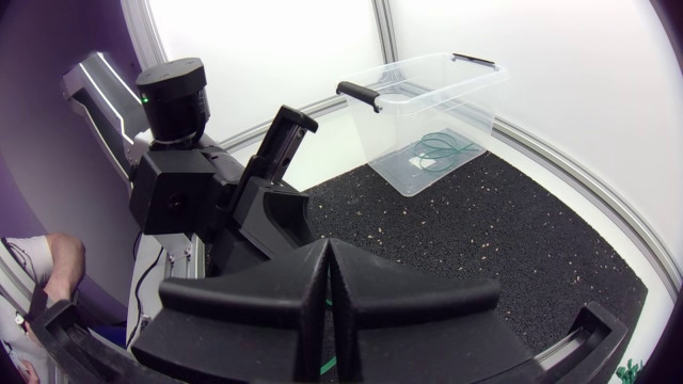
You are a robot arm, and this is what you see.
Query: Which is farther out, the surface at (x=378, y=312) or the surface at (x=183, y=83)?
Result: The surface at (x=183, y=83)
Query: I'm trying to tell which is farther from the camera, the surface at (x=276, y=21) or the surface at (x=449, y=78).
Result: The surface at (x=276, y=21)
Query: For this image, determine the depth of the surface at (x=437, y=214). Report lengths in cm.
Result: 34.6cm
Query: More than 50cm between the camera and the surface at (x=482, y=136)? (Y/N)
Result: N
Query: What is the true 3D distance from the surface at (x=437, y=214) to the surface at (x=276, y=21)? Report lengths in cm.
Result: 66.7cm
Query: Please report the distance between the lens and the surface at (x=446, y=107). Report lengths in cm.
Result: 30.6cm
